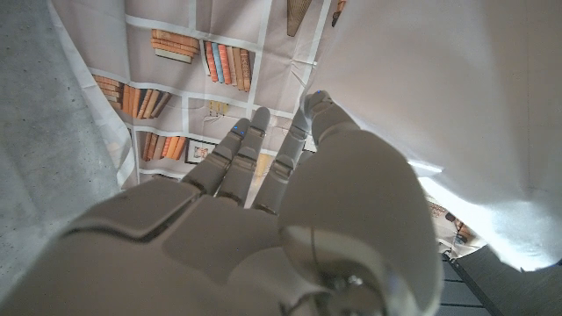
Operator: For this image, determine the depth of the point at (x=151, y=58). (Unit: inches) A rough figure will do. Just the number.
Robot: 22
Operator: how far away is the point at (x=291, y=89) from the camera in this shot
(Unit: inches) A rough figure will do. Just the number.
Robot: 24
Operator: Is the point at (x=60, y=142) less than 50 in out from the lens? Return a boolean.
Robot: true
Operator: distance camera the point at (x=313, y=12)
(Unit: inches) A rough figure will do. Just the number.
Robot: 20
